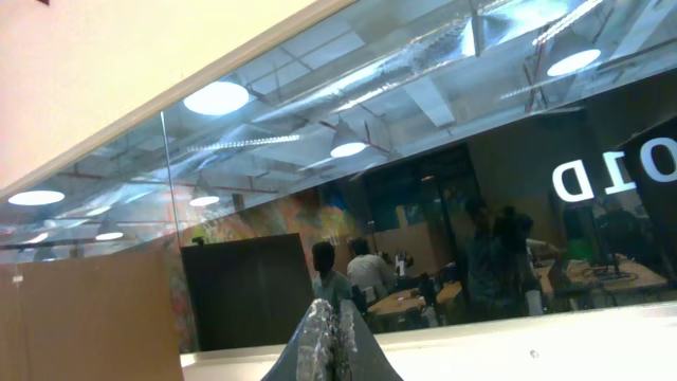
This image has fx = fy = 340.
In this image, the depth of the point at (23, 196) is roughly 74.5 inches.
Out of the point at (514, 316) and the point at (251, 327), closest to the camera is the point at (514, 316).
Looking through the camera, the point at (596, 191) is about 27.6 inches away.
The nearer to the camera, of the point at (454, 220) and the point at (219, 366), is the point at (454, 220).
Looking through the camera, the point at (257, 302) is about 44.6 inches away.
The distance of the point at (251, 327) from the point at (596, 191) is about 40.0 inches.
